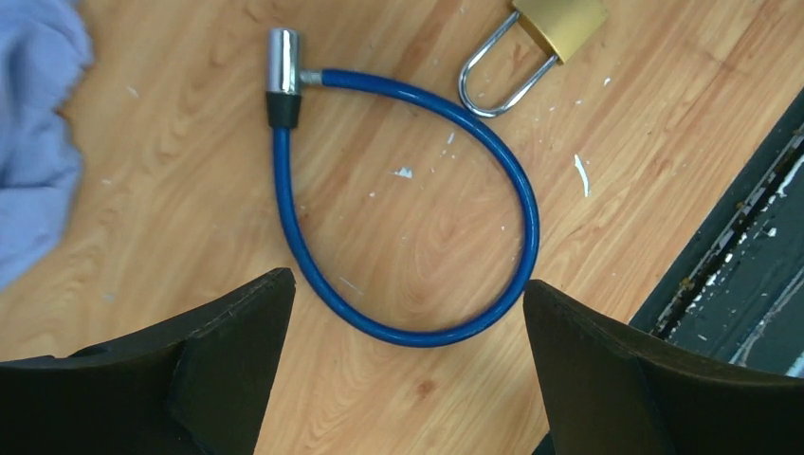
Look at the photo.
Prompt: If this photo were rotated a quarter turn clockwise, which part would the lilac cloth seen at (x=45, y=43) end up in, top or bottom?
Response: Top.

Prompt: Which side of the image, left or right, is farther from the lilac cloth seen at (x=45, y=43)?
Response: Right.

